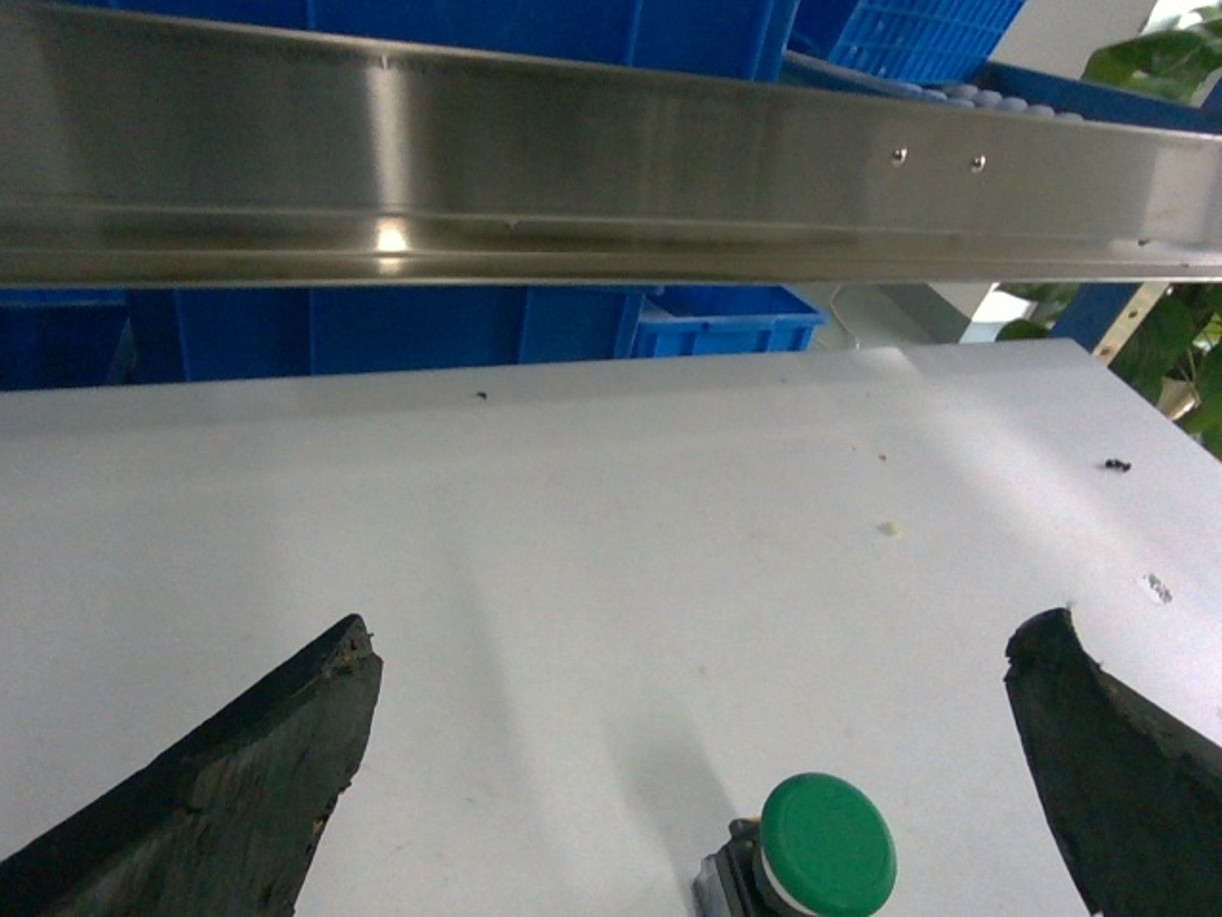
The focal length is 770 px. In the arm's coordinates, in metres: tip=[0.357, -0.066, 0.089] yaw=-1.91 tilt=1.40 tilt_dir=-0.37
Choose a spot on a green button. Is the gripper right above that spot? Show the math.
Green button: at (827, 845)
Spot straight below the gripper: below the picture
Offset right in the picture ≈ 0.062 m
Offset up in the picture ≈ 0.026 m
Picture right, in the arm's axes = (cos(yaw), sin(yaw)) = (cos(-1.91), sin(-1.91)) = (-0.333, -0.943)
Picture up, in the arm's axes = (-sin(yaw), cos(yaw)) = (0.943, -0.333)
Move = offset right * picture right + offset up * picture up = 0.062 * (-0.333, -0.943) + 0.026 * (0.943, -0.333) = (0.004, -0.067) m
New position = tip + move = (0.357, -0.066) + (0.004, -0.067) = (0.361, -0.133) m
Distance to move = sqrt(0.004^2 + (-0.067)^2) = 0.067 m
Lined up (within 0.02 m)? 0.067 >= 0.02, so no
